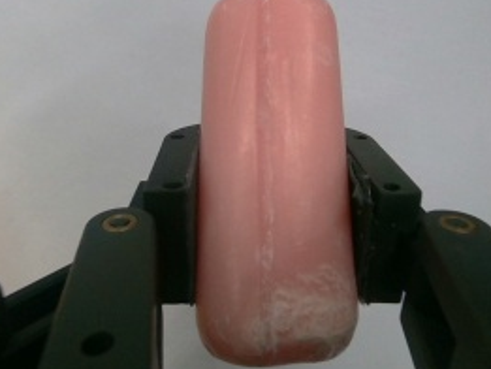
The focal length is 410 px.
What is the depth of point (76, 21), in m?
0.207
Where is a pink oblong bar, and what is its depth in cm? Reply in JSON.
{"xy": [275, 275], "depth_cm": 7.8}
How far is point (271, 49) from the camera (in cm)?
8.9
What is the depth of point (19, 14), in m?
0.206
